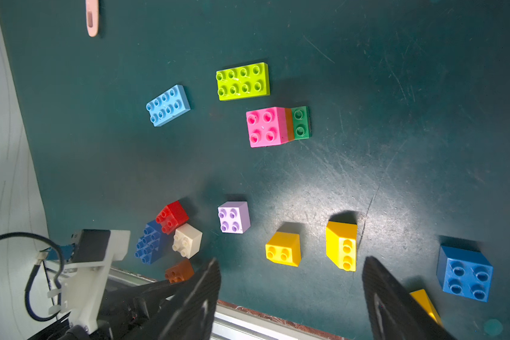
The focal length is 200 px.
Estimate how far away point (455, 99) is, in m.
0.174
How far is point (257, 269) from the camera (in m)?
0.274
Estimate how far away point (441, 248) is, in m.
0.191
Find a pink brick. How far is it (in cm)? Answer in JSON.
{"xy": [267, 124], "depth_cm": 18.4}
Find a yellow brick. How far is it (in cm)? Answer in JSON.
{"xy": [282, 246], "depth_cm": 22.3}
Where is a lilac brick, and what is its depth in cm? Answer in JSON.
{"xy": [232, 211], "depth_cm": 24.7}
